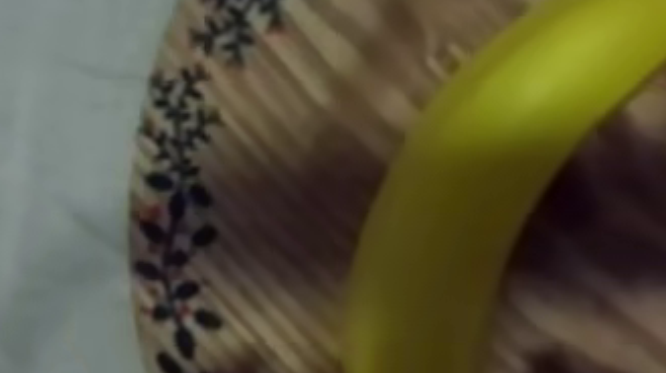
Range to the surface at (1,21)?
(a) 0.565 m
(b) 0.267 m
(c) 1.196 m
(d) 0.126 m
(b) 0.267 m
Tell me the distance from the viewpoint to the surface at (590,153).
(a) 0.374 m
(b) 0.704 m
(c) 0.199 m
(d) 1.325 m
(c) 0.199 m
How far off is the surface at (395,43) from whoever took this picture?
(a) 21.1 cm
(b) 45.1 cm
(a) 21.1 cm
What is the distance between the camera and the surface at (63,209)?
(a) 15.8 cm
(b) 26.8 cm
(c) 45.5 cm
(b) 26.8 cm
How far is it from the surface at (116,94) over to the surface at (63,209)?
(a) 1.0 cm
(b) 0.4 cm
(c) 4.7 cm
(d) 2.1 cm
(c) 4.7 cm
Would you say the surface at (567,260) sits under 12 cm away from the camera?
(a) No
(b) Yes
(a) No
